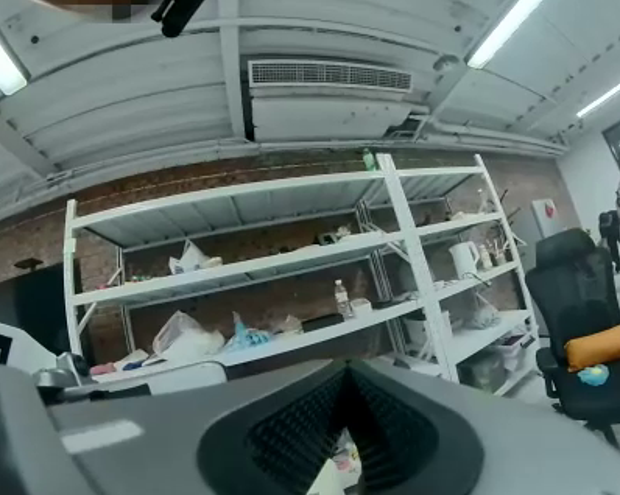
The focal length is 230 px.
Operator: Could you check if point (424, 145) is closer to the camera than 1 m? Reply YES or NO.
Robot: NO
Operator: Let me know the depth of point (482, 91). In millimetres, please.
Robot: 1850 mm
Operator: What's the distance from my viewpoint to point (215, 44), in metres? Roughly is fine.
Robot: 1.22 m
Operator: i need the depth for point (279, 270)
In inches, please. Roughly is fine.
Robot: 63 in
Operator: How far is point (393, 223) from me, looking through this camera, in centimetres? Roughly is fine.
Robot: 202 cm
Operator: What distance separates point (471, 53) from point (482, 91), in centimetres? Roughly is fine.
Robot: 116 cm
